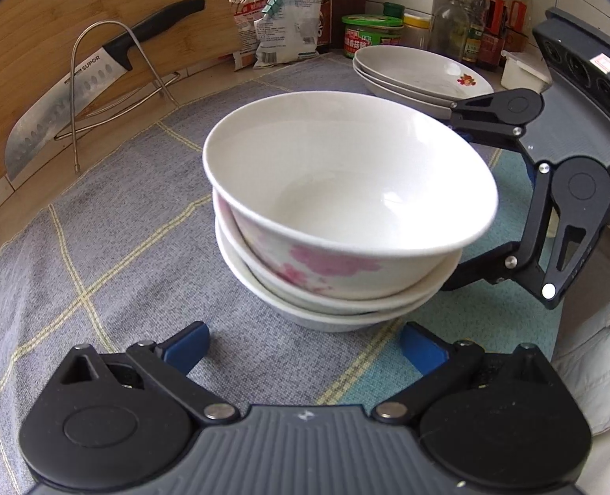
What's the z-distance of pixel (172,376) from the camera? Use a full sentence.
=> In camera coordinates, pixel (172,376) has a depth of 7.3 cm.
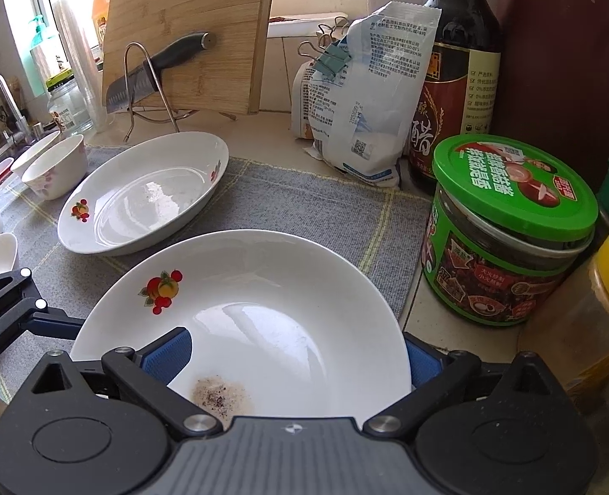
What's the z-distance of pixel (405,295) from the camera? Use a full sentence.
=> In camera coordinates, pixel (405,295) has a depth of 18.4 cm.
